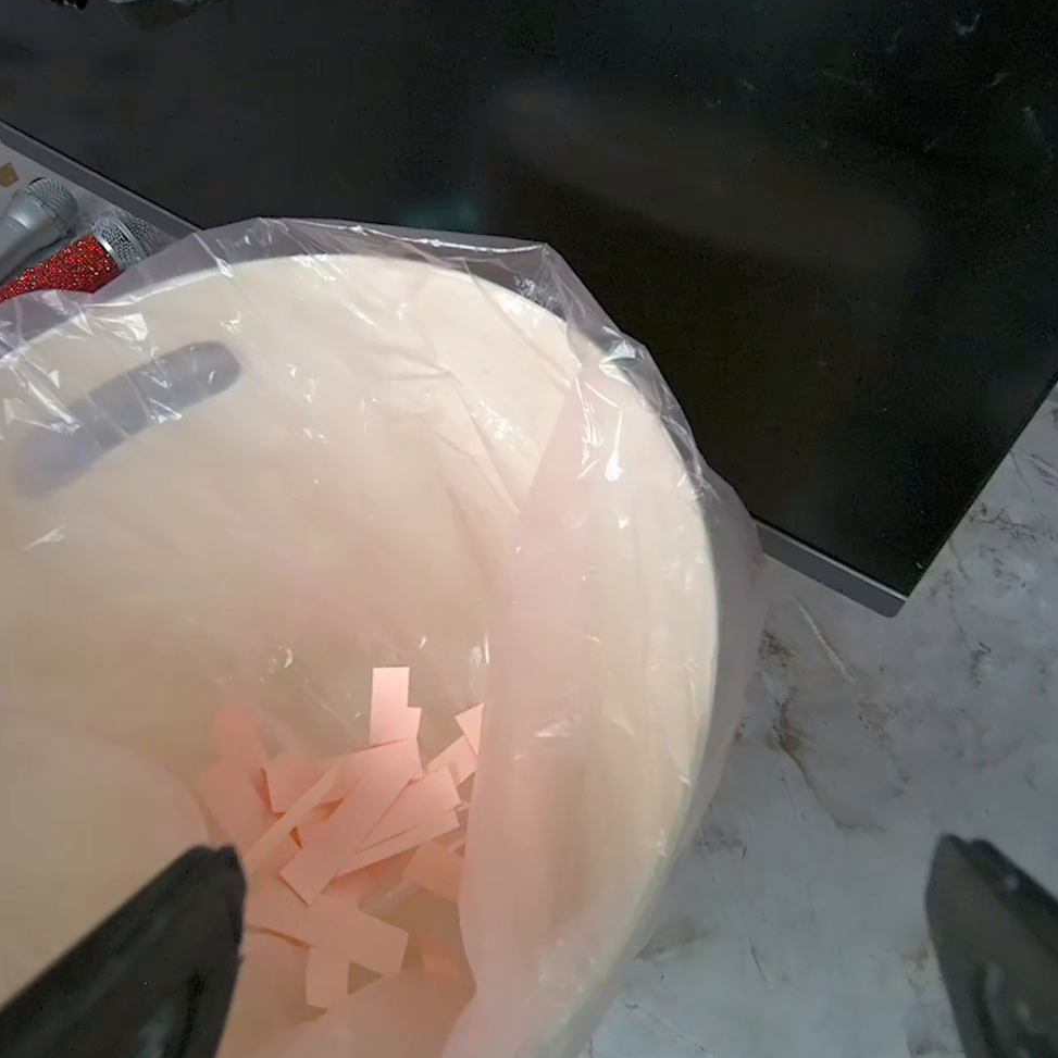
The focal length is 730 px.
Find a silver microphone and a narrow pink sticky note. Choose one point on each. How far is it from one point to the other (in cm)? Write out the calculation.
Silver microphone: at (38, 215), depth ≈ 67.8 cm
Narrow pink sticky note: at (227, 791), depth ≈ 33.2 cm
Gap in the image plane ≈ 49.7 cm
Depth gap = 67.8 - 33.2 = 34.6 cm
Straight-line distance = √(gap in the image plane² + depth gap²) = √(49.7² + 34.6²) = 60.6 cm
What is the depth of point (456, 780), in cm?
38.1
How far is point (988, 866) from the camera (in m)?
0.09
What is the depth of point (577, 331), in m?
0.25
